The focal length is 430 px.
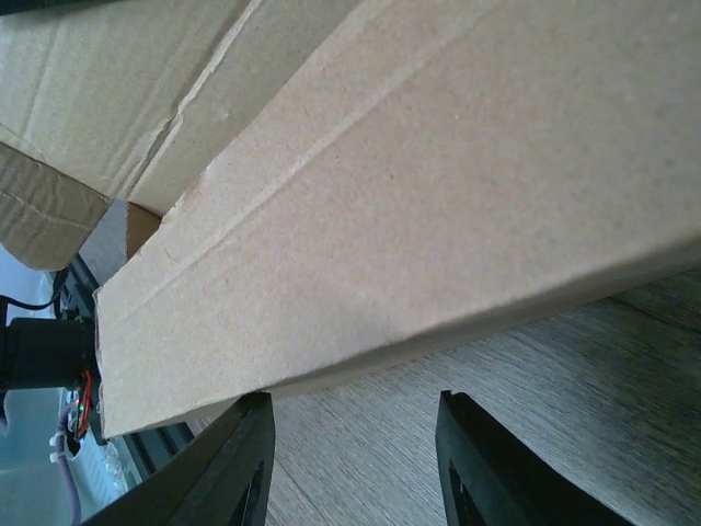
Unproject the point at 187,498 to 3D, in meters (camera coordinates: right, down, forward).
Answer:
(-0.020, 0.029, 0.053)

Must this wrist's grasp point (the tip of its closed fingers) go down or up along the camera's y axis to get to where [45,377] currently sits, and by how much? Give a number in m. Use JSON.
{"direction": "down", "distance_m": 0.065}

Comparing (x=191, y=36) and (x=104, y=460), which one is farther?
(x=104, y=460)

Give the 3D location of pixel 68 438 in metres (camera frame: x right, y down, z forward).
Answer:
(-0.278, 0.175, 0.420)

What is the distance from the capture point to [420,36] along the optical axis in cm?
7.5

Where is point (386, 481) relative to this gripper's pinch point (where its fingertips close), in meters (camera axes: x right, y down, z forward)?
(0.013, 0.053, 0.074)

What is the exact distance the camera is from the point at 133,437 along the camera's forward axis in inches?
12.96

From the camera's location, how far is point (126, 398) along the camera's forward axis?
13.5 centimetres

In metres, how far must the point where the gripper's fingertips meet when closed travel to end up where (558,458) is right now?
0.075

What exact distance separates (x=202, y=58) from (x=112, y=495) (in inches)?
14.16

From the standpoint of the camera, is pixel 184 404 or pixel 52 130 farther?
pixel 52 130

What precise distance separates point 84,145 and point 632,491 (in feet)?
0.631

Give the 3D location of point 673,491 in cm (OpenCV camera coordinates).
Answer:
(8.4, 5.9, 10.9)

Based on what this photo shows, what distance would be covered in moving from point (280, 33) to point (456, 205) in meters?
0.079

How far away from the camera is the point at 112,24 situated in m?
0.111

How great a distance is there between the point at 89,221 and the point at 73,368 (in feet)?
0.947

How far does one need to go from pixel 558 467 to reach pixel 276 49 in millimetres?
147

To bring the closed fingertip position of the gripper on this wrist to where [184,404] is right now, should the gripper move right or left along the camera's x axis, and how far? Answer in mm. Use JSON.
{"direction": "left", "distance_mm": 41}

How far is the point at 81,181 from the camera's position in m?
0.149

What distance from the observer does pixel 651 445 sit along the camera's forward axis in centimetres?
11.4

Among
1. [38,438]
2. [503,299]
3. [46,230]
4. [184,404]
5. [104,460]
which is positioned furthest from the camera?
[38,438]

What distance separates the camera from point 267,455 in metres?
0.092

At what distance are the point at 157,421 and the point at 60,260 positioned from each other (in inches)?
3.29

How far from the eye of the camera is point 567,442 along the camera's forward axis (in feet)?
0.418

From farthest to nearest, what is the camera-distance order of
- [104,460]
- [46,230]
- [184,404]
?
[104,460] → [46,230] → [184,404]

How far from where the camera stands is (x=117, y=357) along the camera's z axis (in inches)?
5.55

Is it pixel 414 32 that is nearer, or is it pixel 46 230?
pixel 414 32
